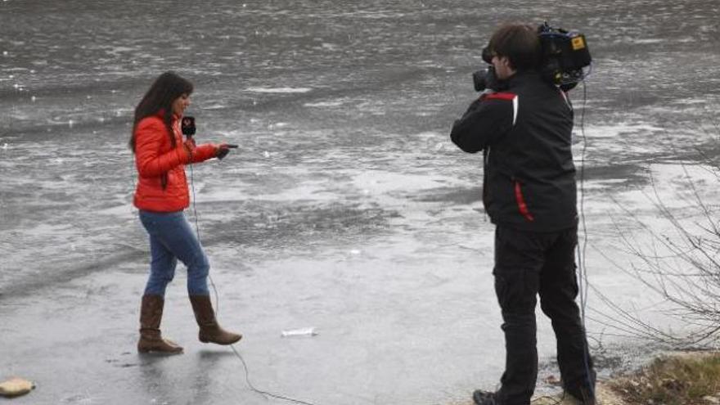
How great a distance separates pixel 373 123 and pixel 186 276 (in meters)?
9.74

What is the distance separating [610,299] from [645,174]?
648cm

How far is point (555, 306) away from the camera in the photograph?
11.7m

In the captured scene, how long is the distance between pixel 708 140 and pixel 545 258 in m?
13.4

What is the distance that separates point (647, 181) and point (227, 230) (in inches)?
173

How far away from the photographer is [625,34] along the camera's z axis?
38.3m

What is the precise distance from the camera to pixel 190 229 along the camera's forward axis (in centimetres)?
1375

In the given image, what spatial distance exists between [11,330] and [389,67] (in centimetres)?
1878

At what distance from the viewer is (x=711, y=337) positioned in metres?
14.4

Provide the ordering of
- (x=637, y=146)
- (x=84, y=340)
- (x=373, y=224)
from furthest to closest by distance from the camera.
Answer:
1. (x=637, y=146)
2. (x=373, y=224)
3. (x=84, y=340)

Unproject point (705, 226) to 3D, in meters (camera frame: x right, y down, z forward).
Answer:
(2.67, 0.18, 18.88)

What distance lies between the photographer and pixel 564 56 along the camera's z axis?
1086 cm

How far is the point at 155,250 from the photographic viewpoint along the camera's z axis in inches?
554

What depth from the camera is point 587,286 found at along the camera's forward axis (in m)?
15.9

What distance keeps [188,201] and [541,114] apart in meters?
3.35

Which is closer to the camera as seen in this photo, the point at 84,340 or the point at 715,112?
the point at 84,340

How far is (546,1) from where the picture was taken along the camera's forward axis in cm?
4520

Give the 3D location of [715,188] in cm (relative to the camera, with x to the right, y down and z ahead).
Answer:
(303, -12, 2088)

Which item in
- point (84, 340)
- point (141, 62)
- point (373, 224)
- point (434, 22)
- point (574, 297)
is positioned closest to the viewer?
point (574, 297)

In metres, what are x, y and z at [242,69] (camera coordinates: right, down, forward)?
(-1.59, -1.81, 33.22)

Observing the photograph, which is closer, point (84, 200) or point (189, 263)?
point (189, 263)

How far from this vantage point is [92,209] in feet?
66.4

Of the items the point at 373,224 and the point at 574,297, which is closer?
the point at 574,297
